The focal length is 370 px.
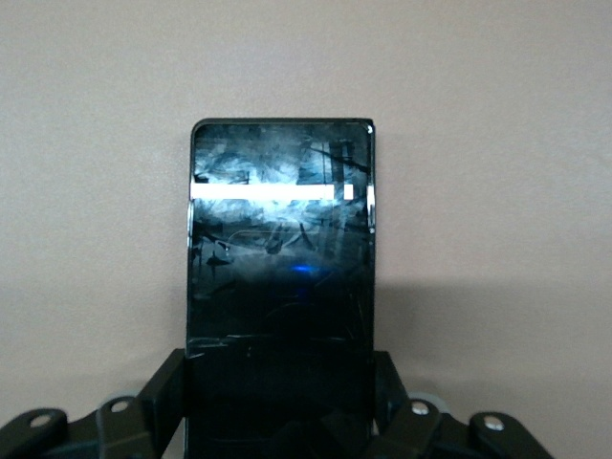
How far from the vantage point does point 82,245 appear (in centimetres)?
15.4

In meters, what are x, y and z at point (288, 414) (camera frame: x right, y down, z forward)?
(-0.008, 0.070, 0.140)

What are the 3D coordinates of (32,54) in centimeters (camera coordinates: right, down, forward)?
(-11.7, -7.5, 15.5)

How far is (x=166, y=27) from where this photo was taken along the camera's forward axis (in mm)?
156

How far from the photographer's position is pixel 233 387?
0.141 metres

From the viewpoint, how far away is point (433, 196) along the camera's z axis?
156 mm

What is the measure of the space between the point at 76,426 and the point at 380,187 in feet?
0.437

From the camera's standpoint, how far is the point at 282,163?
0.471 ft

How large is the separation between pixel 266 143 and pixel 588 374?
165 mm

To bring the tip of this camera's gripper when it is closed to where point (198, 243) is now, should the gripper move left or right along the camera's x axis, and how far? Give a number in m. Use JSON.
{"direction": "left", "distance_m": 0.032}

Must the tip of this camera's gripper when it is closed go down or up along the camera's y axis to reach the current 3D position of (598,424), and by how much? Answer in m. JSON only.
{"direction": "down", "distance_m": 0.021}

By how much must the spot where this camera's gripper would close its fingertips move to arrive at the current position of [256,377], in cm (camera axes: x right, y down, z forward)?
(-0.9, -0.4, -2.3)

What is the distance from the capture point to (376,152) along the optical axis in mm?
156

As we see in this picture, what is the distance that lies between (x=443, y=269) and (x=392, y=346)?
0.039 m

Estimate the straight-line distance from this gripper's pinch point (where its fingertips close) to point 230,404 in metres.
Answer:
0.030

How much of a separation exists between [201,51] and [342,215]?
0.304 ft

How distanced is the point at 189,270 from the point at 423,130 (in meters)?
0.112

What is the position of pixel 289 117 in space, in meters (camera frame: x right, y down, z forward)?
(-0.008, -0.048, 0.156)

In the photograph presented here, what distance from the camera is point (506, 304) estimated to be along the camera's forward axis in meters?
0.155

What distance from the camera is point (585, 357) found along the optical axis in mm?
155

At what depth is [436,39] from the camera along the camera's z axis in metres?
0.158

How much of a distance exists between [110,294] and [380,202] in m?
0.119
